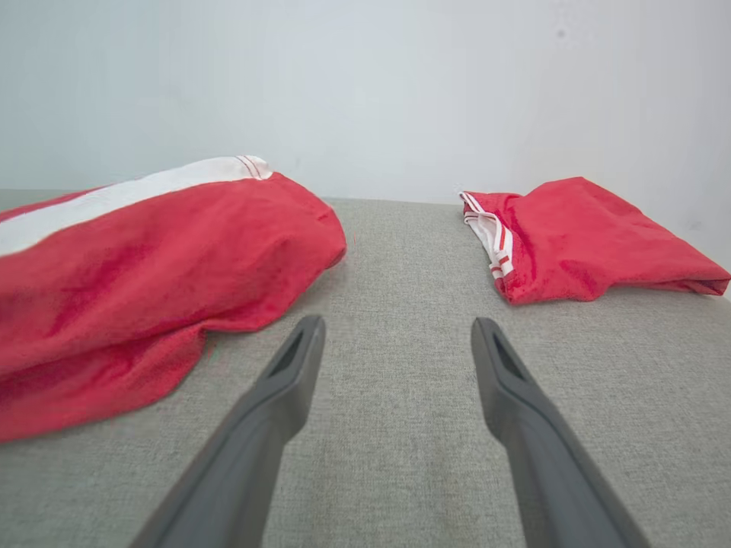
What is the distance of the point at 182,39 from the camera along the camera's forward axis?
547 millimetres

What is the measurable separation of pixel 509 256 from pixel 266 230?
17.7cm

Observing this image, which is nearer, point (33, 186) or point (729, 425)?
point (729, 425)

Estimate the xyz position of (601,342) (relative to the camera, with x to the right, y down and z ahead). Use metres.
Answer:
(0.158, 0.046, 0.233)

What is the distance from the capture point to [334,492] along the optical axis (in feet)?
0.500

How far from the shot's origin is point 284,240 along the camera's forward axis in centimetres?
22.6

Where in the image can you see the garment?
(106, 281)

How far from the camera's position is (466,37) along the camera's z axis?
20.59 inches

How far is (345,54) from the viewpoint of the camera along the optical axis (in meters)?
0.543

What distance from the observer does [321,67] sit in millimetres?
553

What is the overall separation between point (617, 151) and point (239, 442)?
70.5 centimetres

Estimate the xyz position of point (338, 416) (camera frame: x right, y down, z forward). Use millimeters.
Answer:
(-13, 71, 183)

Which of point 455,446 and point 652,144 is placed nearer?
point 455,446

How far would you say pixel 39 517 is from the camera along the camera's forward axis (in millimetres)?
146

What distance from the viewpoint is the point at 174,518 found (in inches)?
2.27

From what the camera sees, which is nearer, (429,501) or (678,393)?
(429,501)

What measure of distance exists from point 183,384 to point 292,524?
0.308 feet

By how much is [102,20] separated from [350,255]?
0.522 metres
